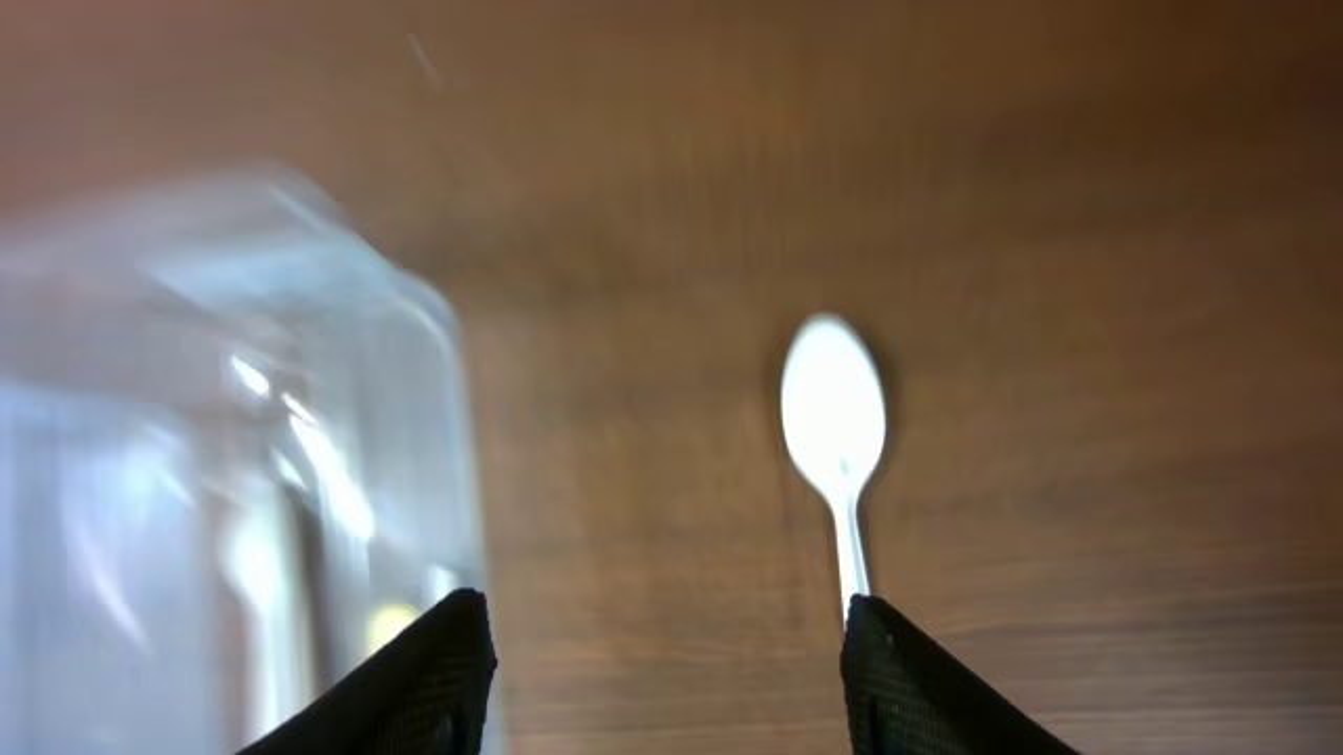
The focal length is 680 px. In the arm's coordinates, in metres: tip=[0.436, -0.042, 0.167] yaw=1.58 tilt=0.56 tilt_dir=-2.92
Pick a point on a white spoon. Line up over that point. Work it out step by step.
White spoon: pixel (832, 401)
Where the gripper would land: (728, 513)
Error right in the image ≈ 0.040 m
Error up in the image ≈ 0.045 m
Image right, in the arm's axes = (cos(yaw), sin(yaw)) = (cos(1.58), sin(1.58)) = (-0.009, 1.000)
Image up, in the arm's axes = (-sin(yaw), cos(yaw)) = (-1.000, -0.009)
Move = error right × image right + error up × image up = 0.040 × (-0.009, 1.000) + 0.045 × (-1.000, -0.009) = (-0.045, 0.040) m
Target = tip + move = (0.436, -0.042) + (-0.045, 0.040) = (0.391, -0.002) m
Length of the move = √((-0.045)² + 0.040²) = 0.060 m
Lined up before the move (within 0.02 m)? 0.060 ≥ 0.02, so no
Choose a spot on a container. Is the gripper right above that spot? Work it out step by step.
Container: pixel (240, 514)
Where the gripper would land: (728, 513)
Error right in the image ≈ -0.221 m
Error up in the image ≈ -0.005 m
Image right, in the arm's axes = (cos(yaw), sin(yaw)) = (cos(1.58), sin(1.58)) = (-0.009, 1.000)
Image up, in the arm's axes = (-sin(yaw), cos(yaw)) = (-1.000, -0.009)
Move = error right × image right + error up × image up = -0.221 × (-0.009, 1.000) + (-0.005) × (-1.000, -0.009) = (0.007, -0.221) m
Target = tip + move = (0.436, -0.042) + (0.007, -0.221) = (0.443, -0.263) m
Length of the move = √(0.007² + (-0.221)²) = 0.221 m
Lined up (within 0.02 m)? 0.221 ≥ 0.02, so no
